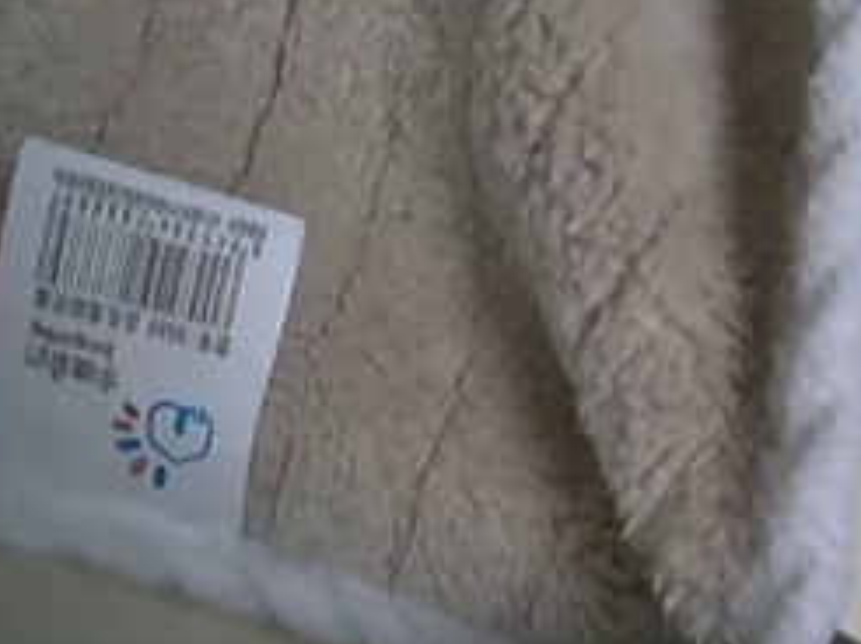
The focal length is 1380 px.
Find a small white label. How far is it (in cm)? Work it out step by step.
Location: (138, 309)
Endpoints: (96, 496), (164, 181)
Size in pixels = √((164 - 96)² + (496 - 181)²) = 322 px
Real size ≈ 2.8 cm
Depth = focal length × real size / size in pixels = 1380 × 2.8 / 322 = 12.0 cm
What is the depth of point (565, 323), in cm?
11.7
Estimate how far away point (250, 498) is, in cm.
12.2
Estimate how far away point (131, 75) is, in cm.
12.0
